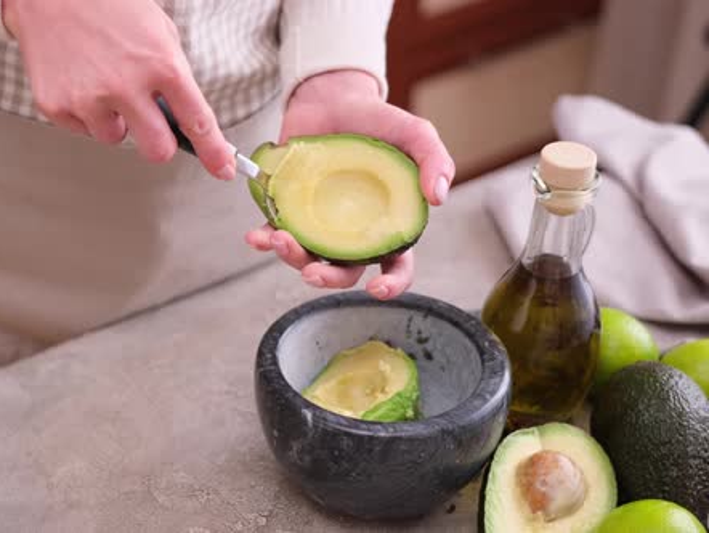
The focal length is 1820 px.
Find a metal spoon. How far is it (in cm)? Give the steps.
Position in the image: (241, 164)
Endpoints: (158, 105), (276, 209)
Span in the image = √((276 - 158)² + (209 - 105)²) = 157 px
Actual span ≈ 8.9 cm
Distance from the camera = focal length · actual span / span in the image = 1820 · 8.9 / 157 = 103.2 cm
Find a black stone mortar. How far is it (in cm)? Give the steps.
Position in the image: (384, 448)
Endpoints: (255, 397), (506, 410)
Span in the image = √((506 - 255)² + (410 - 397)²) = 251 px
Actual span ≈ 13.5 cm
Distance from the camera = focal length · actual span / span in the image = 1820 · 13.5 / 251 = 97.9 cm
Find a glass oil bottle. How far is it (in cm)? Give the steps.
Position in the image: (550, 292)
Endpoints: (534, 424), (567, 142)
Span in the image = √((567 - 534)² + (424 - 142)²) = 284 px
Actual span ≈ 16.4 cm
Distance from the camera = focal length · actual span / span in the image = 1820 · 16.4 / 284 = 105.1 cm
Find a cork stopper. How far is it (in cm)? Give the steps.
Position in the image: (567, 177)
Endpoints: (567, 142), (567, 214)
Span in the image = 214 - 142 = 72 px
Actual span ≈ 4.0 cm
Distance from the camera = focal length · actual span / span in the image = 1820 · 4.0 / 72 = 101.1 cm
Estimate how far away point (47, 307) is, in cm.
127.3
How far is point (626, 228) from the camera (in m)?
1.255
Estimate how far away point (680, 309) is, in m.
1.177
